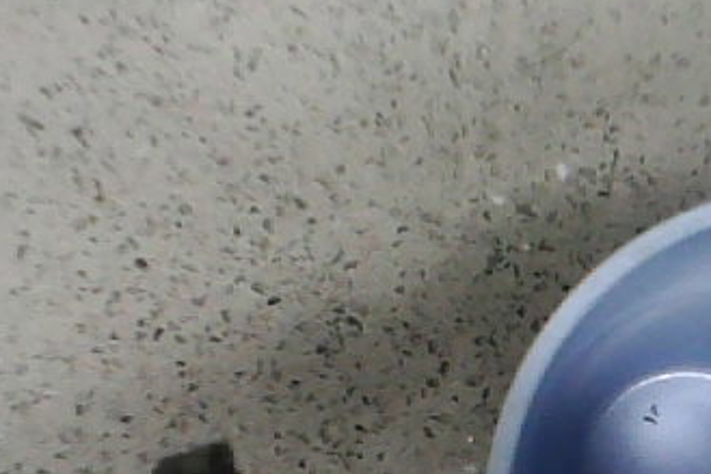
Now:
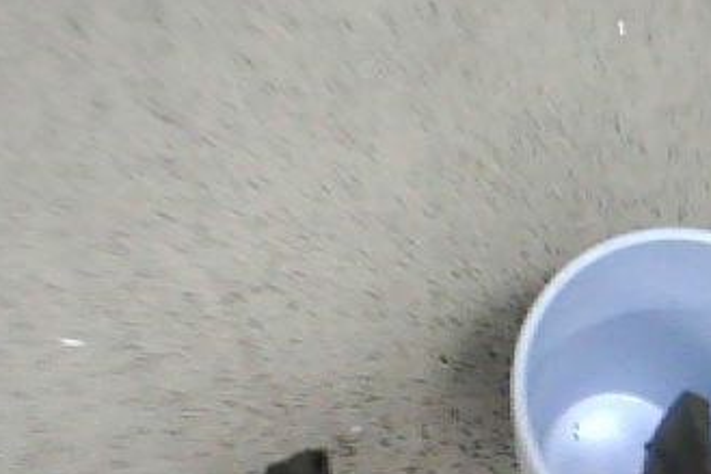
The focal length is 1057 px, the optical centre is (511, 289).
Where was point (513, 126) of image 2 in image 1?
out of view
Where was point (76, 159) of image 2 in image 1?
out of view
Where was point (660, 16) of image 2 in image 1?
out of view
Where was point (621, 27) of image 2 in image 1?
out of view
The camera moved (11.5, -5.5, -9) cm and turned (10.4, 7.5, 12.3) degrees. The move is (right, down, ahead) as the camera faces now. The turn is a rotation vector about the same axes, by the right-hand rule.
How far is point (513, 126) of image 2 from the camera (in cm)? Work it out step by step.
In image 1: out of view, so can't triangulate
Depth ≈ 37.9 cm
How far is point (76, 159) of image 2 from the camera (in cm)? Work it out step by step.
In image 1: out of view, so can't triangulate
Depth ≈ 36.7 cm
